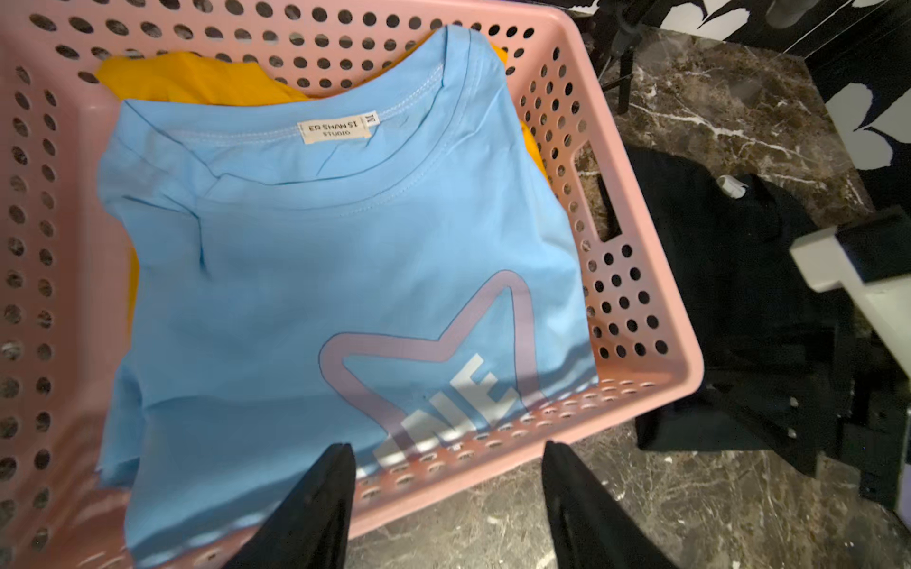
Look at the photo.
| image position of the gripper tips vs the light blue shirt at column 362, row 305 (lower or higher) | lower |
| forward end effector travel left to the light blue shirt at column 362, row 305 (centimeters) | 9.9 |
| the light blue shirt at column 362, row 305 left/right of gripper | left |
